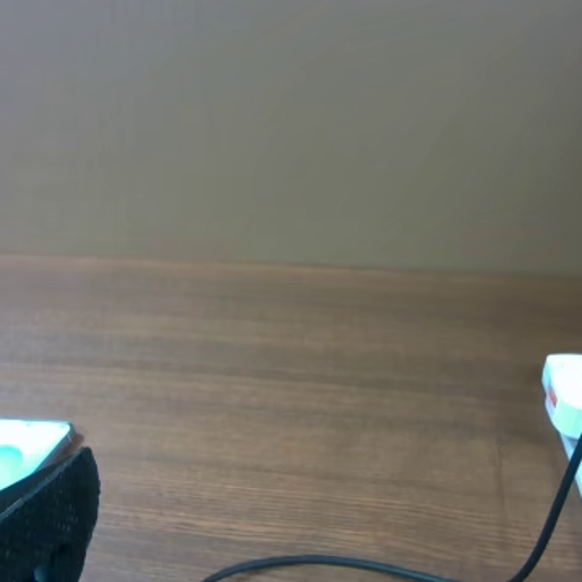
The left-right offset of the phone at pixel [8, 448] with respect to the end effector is 23 centimeters to the left.
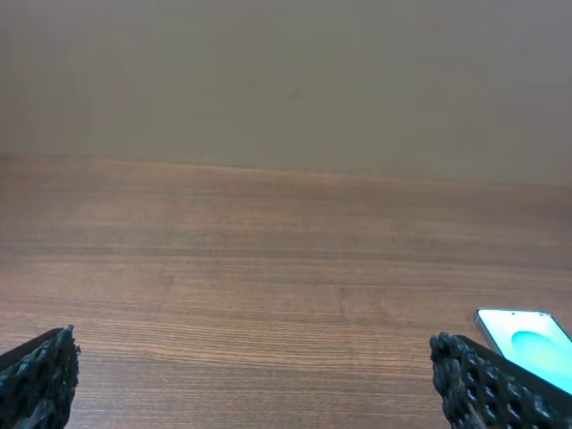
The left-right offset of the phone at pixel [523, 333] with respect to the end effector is 23 centimeters to the right.
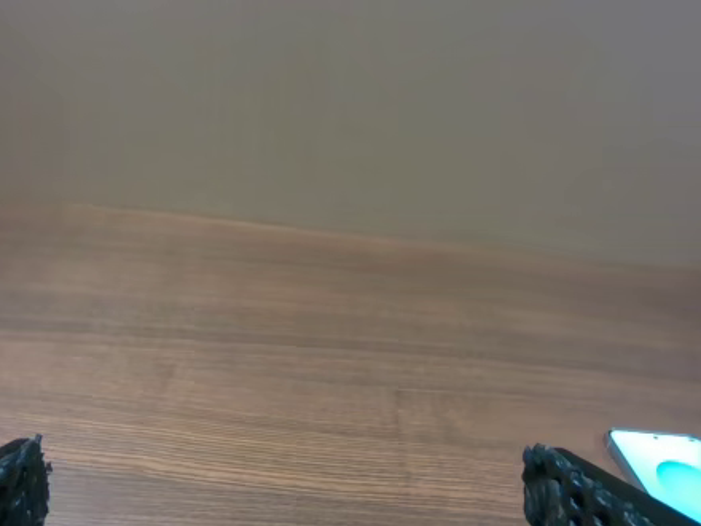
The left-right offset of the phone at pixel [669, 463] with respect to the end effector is 25 centimeters to the right.
